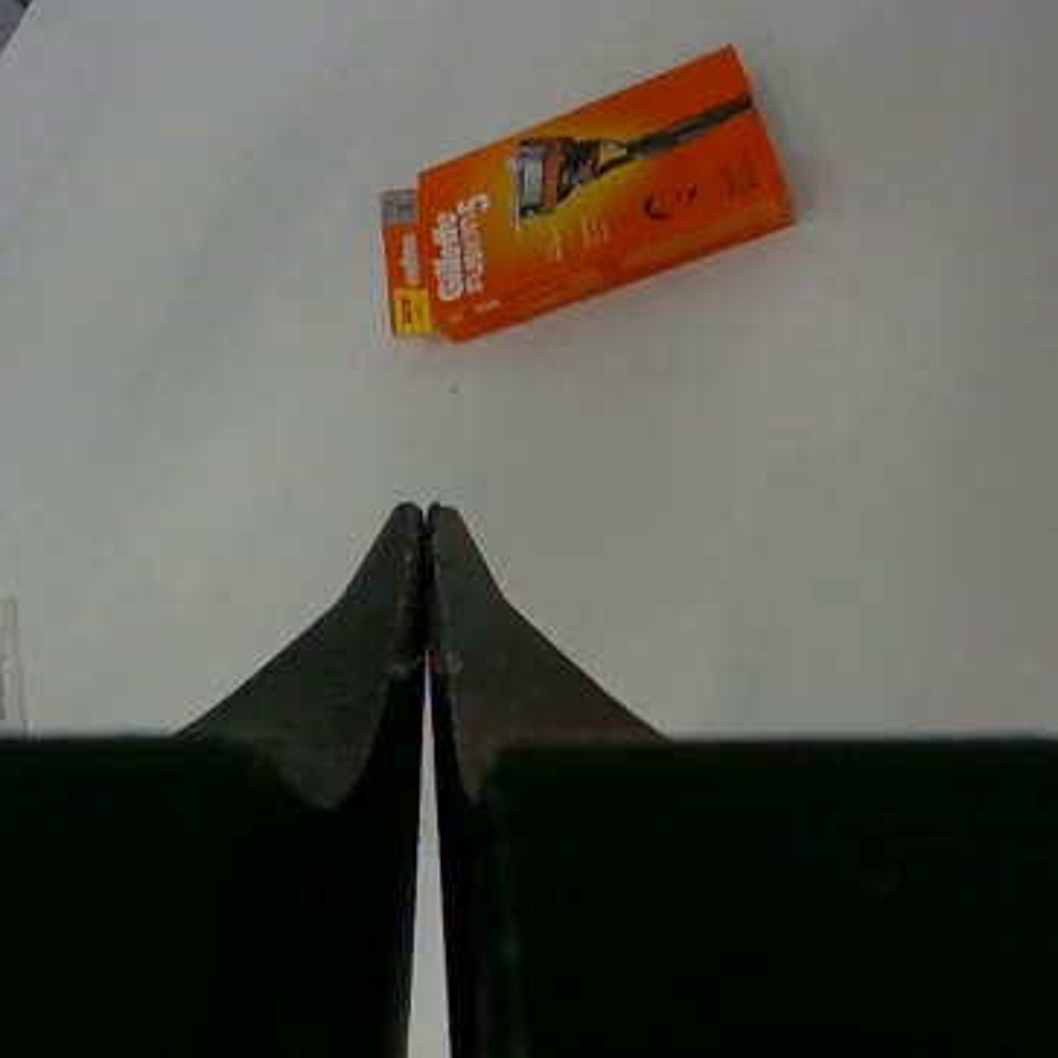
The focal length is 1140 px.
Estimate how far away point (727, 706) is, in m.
0.43
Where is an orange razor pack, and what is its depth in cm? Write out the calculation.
Location: (651, 179)
Edges: (389, 268), (765, 133)
Size in pixels = sqrt((765 - 389)^2 + (268 - 133)^2) = 400 px
True size ≈ 19.6 cm
Distance from the camera = focal length * true size / size in pixels = 1140 * 19.6 / 400 = 55.9 cm
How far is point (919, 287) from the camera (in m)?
0.48
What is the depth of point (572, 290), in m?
0.54
